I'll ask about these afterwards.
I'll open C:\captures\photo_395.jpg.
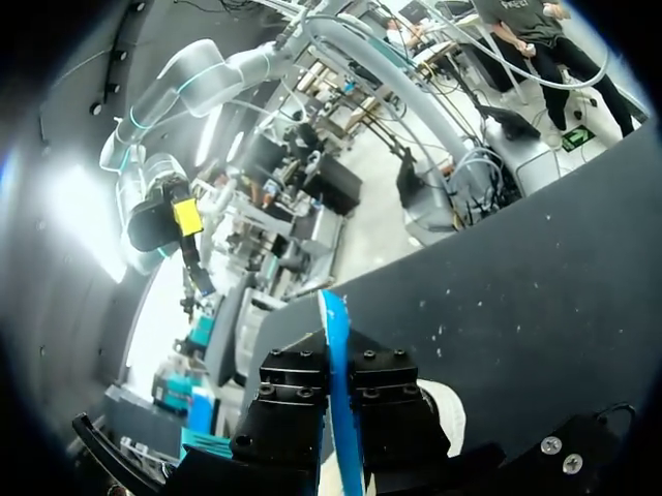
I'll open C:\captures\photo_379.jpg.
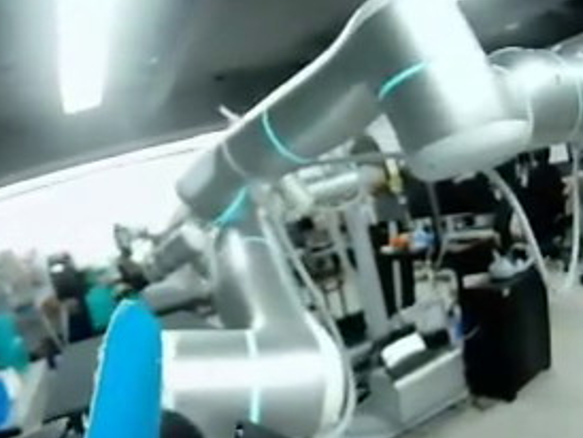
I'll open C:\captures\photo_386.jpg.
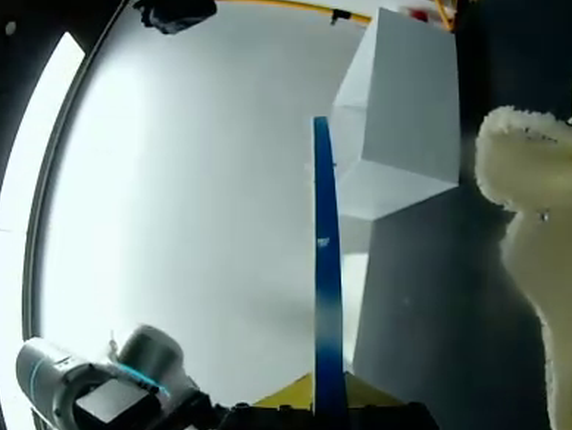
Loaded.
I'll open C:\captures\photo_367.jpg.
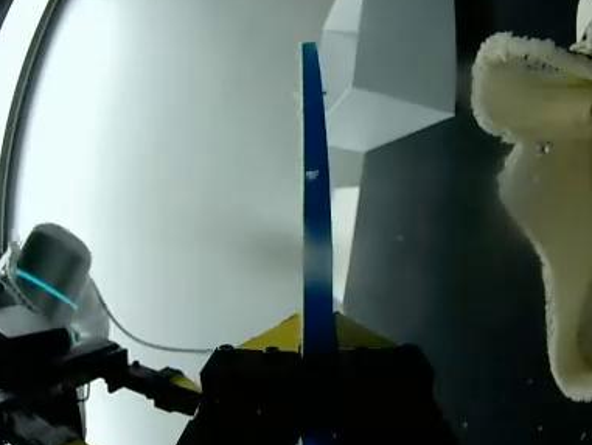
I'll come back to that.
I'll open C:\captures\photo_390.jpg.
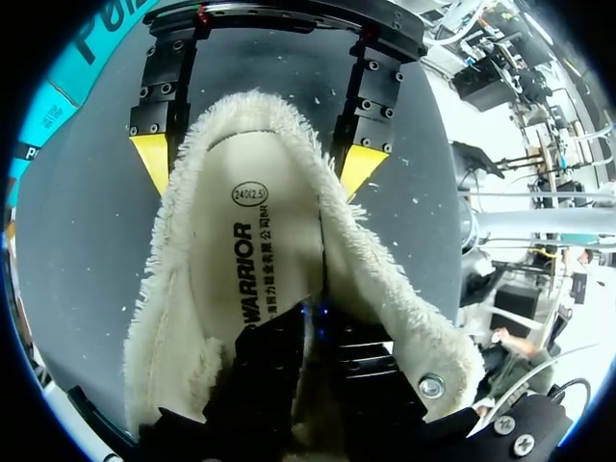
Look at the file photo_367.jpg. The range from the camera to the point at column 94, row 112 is 1481 mm.
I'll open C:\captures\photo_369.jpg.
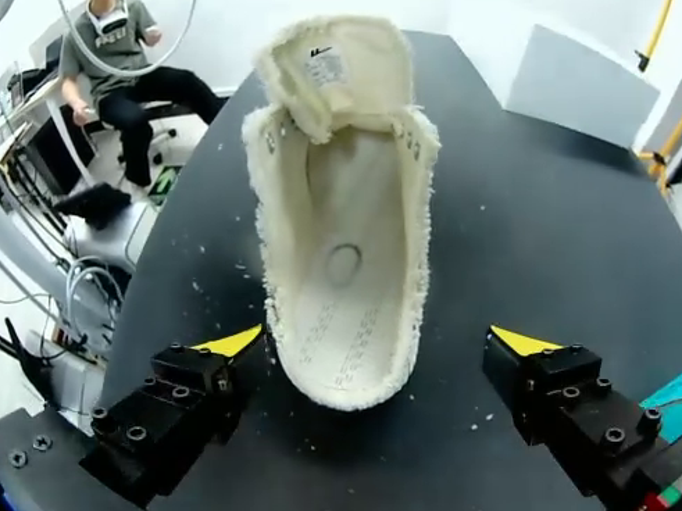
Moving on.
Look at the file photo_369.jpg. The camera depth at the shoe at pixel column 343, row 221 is 207 mm.
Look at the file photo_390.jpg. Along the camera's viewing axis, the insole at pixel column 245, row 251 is 93 mm out.
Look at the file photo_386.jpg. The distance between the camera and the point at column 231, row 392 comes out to 1471 mm.
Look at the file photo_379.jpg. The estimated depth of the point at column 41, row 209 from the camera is 4908 mm.
